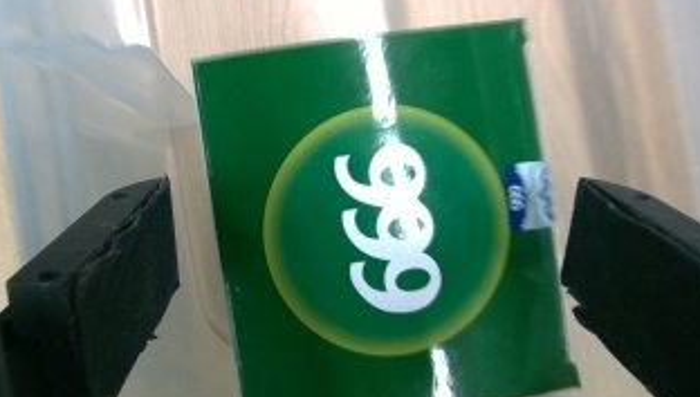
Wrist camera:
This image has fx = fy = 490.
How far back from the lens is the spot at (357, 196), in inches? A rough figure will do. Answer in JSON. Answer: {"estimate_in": 3}
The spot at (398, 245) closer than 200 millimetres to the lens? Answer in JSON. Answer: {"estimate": true}
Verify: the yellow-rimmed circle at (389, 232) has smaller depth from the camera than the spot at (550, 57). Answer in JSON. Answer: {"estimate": true}
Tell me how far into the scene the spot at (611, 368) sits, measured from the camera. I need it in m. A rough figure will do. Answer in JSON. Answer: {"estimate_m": 0.21}
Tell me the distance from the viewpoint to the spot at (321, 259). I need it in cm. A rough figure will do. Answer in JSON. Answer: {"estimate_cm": 9}
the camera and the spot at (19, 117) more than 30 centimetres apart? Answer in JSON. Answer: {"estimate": false}
